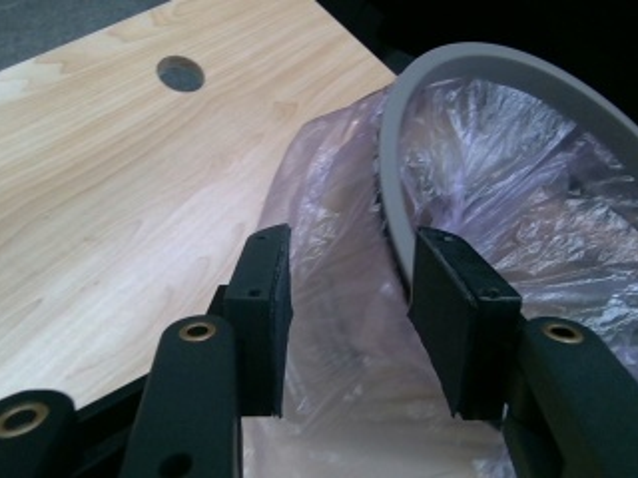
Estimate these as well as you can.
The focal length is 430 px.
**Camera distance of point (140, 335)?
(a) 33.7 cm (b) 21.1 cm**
a

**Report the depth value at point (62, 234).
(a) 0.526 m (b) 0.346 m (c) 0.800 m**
b

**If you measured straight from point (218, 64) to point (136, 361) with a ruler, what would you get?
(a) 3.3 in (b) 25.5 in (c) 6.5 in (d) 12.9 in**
d

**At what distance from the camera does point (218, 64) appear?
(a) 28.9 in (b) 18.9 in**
b

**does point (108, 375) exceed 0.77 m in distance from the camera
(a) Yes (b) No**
b

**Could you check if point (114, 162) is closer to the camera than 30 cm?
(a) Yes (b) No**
b

